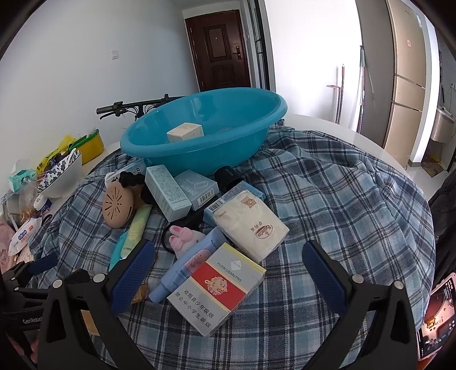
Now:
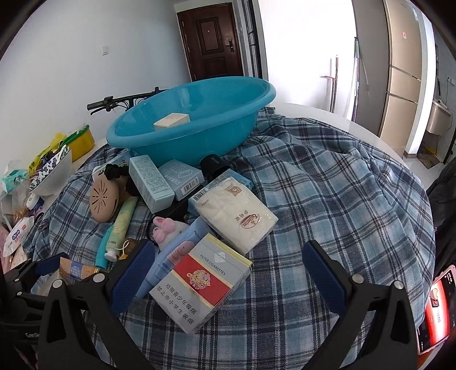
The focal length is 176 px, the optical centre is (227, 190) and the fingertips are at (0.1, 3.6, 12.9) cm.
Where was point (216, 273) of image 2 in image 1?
[233, 280]
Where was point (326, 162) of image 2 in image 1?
[334, 175]
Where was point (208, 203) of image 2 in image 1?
[226, 214]
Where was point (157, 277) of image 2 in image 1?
[174, 283]
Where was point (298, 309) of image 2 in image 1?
[306, 313]
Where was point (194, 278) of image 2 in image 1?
[211, 285]
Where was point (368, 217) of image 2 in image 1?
[372, 228]
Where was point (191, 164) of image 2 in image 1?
[206, 175]
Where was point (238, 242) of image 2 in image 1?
[253, 251]
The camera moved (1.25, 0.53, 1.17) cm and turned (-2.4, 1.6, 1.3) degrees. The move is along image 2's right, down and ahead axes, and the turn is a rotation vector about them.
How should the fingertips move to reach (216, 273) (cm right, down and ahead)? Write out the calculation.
Same point in image 1: (233, 280)
Lens distortion: too large to triangulate
Depth ≈ 14.2 cm
Right of the camera ≈ -0.9 cm
Down from the camera ≈ 7.4 cm
Offset = (right, down, depth) − fingertips = (-0.9, 7.4, 14.2) − (0.1, 3.6, 12.9) = (-1.0, 3.8, 1.3) cm
Between the fingers? no
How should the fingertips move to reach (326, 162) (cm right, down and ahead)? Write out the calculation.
Same point in image 1: (334, 175)
Lens distortion: too large to triangulate
Depth ≈ 23.3 cm
Right of the camera ≈ 15.1 cm
Down from the camera ≈ -4.2 cm
Offset = (right, down, depth) − fingertips = (15.1, -4.2, 23.3) − (0.1, 3.6, 12.9) = (15.0, -7.8, 10.4) cm
Between the fingers? no
